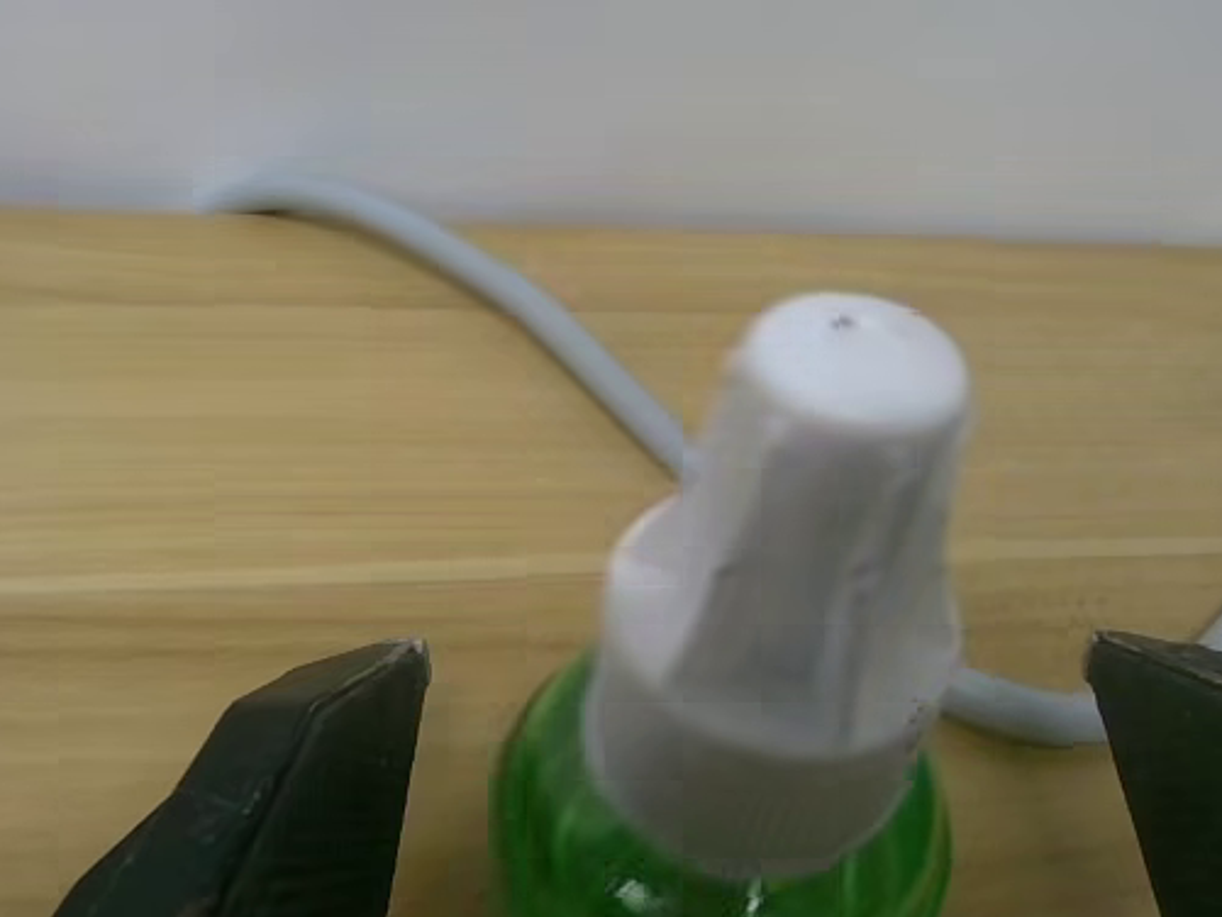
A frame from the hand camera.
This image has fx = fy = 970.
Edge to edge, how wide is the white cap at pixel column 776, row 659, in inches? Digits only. 1
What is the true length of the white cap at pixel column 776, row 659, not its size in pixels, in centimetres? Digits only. 4
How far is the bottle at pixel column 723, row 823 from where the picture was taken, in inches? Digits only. 3
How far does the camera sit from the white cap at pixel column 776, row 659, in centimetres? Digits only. 6
